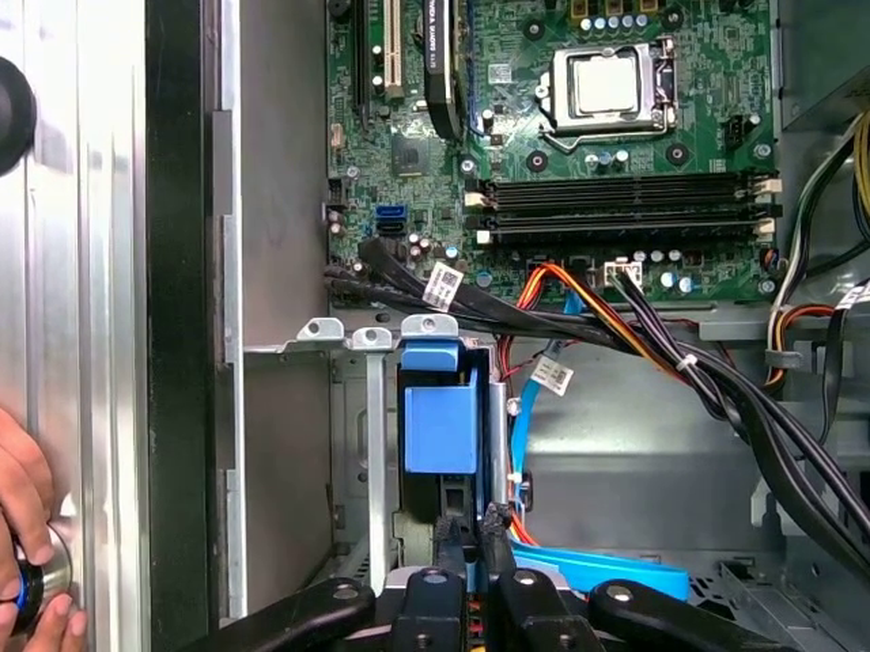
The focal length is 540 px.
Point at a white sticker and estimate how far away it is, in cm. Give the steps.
Location: (442, 285)
Edge pixels: (432, 305), (450, 268)
Size in the image = √((450 - 432)² + (305 - 268)²) = 41 px
Actual size ≈ 1.8 cm
Distance = focal length · actual size / size in the image = 540 · 1.8 / 41 = 23.7 cm
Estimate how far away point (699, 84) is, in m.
0.29
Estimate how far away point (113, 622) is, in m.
0.35
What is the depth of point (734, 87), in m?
0.29
